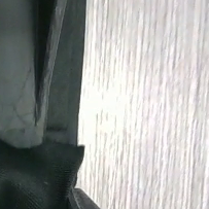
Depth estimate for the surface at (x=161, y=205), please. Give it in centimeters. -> 18.8
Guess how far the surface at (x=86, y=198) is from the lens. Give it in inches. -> 5.0
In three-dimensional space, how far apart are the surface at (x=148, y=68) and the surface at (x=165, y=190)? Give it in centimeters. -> 5.6
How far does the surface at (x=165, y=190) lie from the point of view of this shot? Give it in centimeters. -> 18.9
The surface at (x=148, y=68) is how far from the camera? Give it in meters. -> 0.185
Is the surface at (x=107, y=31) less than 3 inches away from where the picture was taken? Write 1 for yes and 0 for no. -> 0
